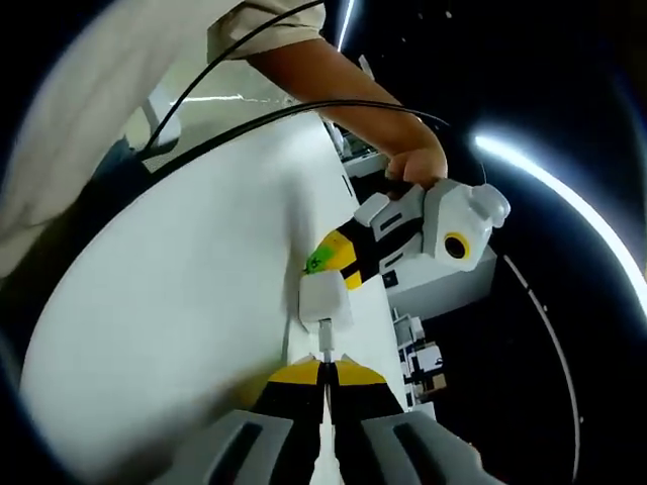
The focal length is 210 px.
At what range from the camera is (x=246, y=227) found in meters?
0.134

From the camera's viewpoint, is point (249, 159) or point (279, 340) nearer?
point (279, 340)

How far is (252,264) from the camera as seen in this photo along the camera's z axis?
0.422 ft

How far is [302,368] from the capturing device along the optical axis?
0.093 m

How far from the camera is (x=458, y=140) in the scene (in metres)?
2.513

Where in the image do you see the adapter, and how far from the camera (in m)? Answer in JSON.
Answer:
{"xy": [326, 300], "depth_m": 0.146}

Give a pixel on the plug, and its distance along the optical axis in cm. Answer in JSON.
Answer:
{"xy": [326, 337], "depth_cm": 12.5}

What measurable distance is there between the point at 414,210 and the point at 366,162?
5264 millimetres

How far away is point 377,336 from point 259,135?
0.512 m

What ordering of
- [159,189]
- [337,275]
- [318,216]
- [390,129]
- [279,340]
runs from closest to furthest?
[159,189], [279,340], [337,275], [390,129], [318,216]

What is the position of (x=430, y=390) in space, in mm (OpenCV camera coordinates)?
(1467, 1897, 2310)

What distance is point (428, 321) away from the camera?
3178 millimetres

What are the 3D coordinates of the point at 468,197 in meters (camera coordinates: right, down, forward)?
(0.116, -0.048, 0.142)

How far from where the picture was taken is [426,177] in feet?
0.589

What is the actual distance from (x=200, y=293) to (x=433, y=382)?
3.280 m

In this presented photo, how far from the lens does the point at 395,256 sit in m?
0.198

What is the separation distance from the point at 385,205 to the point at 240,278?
0.387 ft

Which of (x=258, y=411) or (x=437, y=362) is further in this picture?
(x=437, y=362)

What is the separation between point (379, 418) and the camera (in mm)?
52
